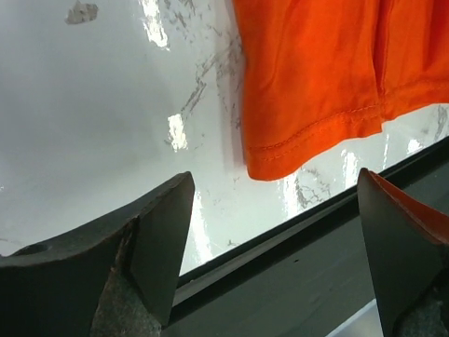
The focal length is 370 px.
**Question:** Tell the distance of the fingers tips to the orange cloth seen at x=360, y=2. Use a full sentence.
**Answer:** The gap from the gripper tips to the orange cloth is around 4.0in.

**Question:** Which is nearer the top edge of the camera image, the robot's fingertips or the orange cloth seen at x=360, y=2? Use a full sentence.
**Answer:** The orange cloth seen at x=360, y=2 is nearer the top of the camera image than the robot's fingertips.

